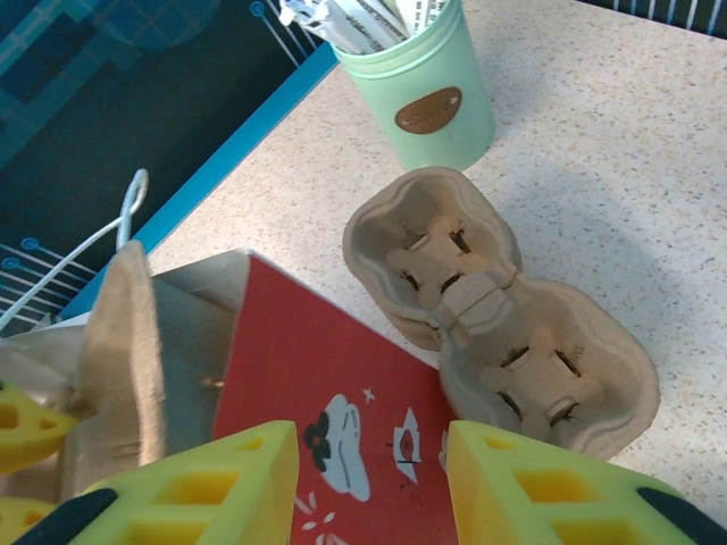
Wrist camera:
Measured from the camera, the spot at pixel (595, 359) is 0.255 m away.
The camera is separated from the spot at pixel (532, 55) by 0.463 m.
Between the spot at pixel (588, 81) and the spot at pixel (65, 426), the lens is nearest to the spot at pixel (65, 426).
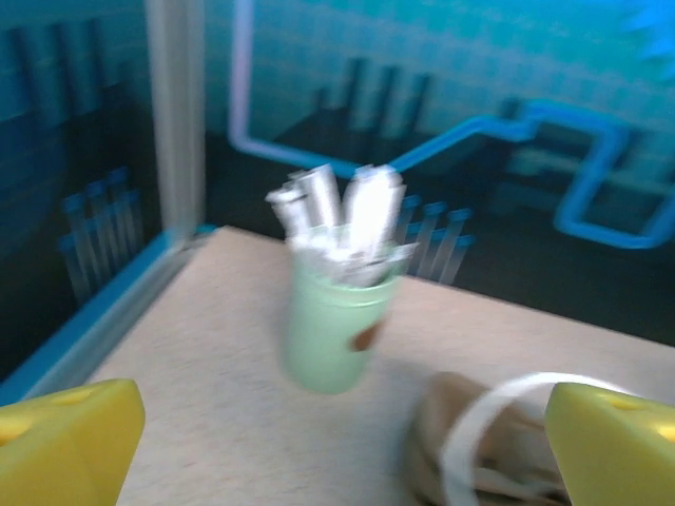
Measured from the camera, the spot at pixel (247, 257) is 0.620 m away.
The camera is separated from the spot at pixel (29, 381) by 0.410 m.
Between the spot at pixel (339, 25) and the spot at pixel (249, 275), the lens is nearest to the spot at pixel (339, 25).
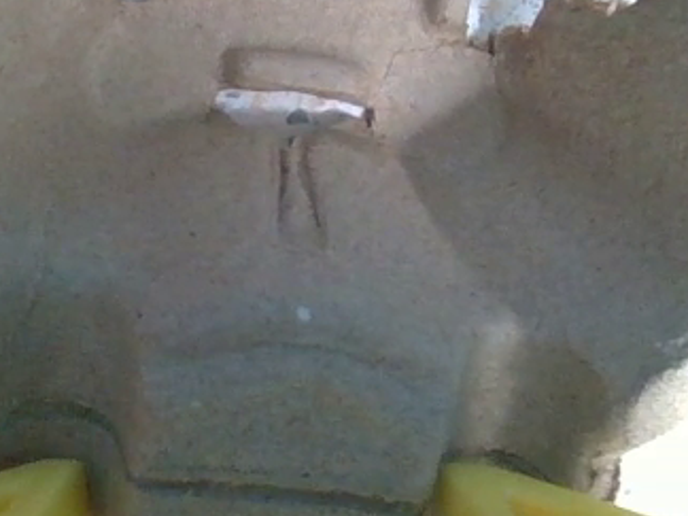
Measured from the camera, the spot at pixel (540, 510) is 0.082 m away.
The camera is separated from the spot at pixel (160, 432) by 0.078 m.
